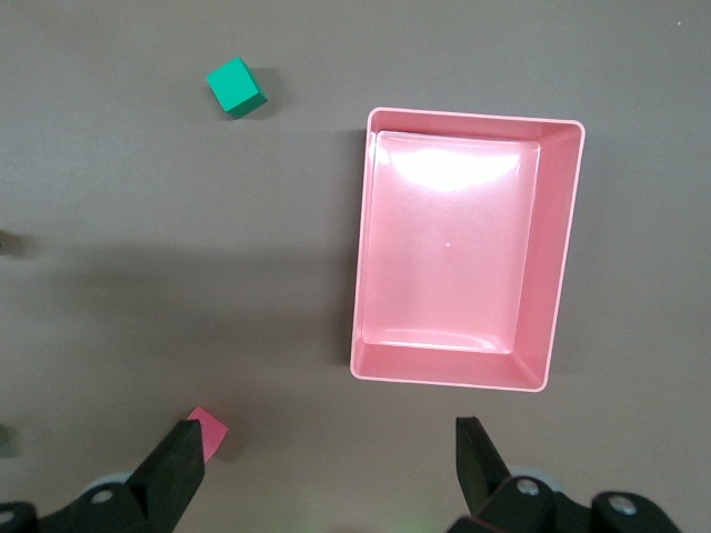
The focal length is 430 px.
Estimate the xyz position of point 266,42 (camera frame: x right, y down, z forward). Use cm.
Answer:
(-12.1, -29.5, 55.9)

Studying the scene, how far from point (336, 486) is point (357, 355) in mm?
257

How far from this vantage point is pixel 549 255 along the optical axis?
0.535m

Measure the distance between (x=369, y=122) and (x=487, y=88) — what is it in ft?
0.624

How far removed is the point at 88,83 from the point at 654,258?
31.93 inches

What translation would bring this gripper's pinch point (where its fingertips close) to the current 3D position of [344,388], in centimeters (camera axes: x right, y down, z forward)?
(-0.9, 11.9, 47.7)

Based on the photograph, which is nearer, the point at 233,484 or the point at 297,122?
the point at 297,122

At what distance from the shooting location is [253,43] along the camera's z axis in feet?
1.835

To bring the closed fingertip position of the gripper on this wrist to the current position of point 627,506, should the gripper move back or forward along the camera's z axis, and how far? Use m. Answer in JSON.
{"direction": "back", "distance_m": 0.071}

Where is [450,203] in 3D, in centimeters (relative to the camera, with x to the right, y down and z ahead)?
(12.6, -8.8, 58.9)

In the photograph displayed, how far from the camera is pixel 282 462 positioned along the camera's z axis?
667 millimetres

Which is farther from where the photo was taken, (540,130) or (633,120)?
(633,120)

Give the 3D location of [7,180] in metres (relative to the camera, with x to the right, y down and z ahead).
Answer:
(-0.496, -0.124, 0.602)

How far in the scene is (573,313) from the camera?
1.995 feet

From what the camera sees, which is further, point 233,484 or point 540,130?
point 233,484

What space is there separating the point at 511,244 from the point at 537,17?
0.292 metres

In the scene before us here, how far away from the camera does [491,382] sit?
0.540 m

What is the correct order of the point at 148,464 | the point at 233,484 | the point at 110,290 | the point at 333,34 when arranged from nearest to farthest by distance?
1. the point at 148,464
2. the point at 333,34
3. the point at 110,290
4. the point at 233,484

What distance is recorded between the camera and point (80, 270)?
62.3cm

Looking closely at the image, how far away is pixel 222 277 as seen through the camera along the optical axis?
618 mm

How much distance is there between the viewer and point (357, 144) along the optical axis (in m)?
0.578

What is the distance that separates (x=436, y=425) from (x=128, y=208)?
55.0cm

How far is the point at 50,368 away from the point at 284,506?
423mm

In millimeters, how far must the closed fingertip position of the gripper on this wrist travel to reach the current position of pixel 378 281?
453

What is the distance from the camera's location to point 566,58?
1.800ft

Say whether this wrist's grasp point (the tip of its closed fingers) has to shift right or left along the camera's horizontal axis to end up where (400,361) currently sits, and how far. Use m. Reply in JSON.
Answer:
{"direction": "right", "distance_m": 0.068}

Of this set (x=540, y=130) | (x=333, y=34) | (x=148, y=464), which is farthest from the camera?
(x=333, y=34)
